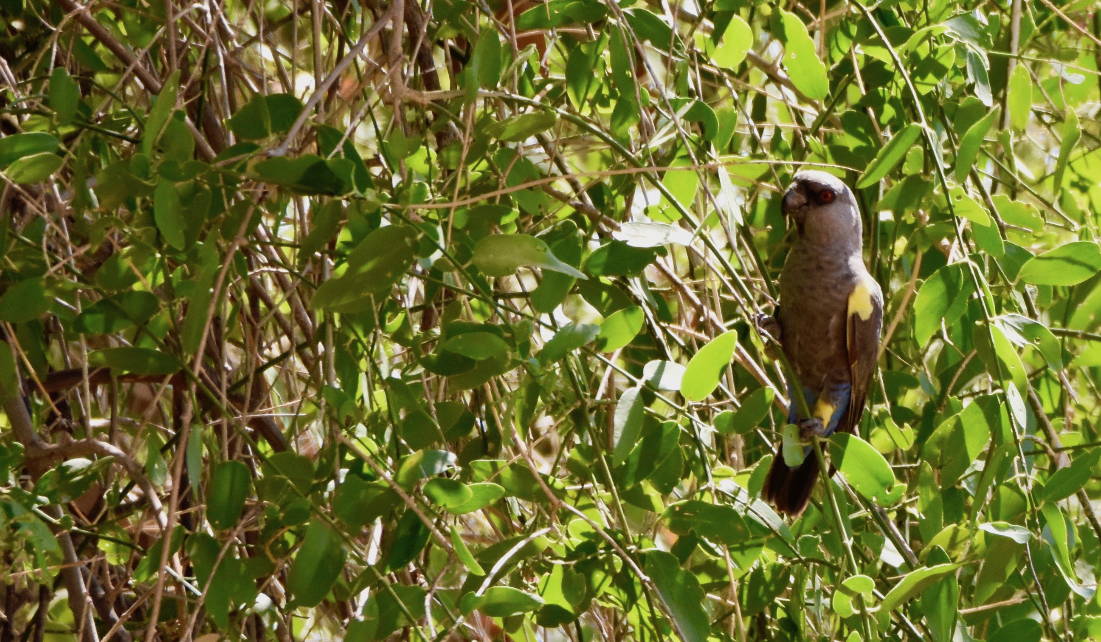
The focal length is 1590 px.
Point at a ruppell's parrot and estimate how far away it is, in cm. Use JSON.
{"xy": [823, 323], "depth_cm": 111.4}
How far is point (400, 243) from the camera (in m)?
0.765
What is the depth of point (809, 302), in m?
1.109
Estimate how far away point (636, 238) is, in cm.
82.7
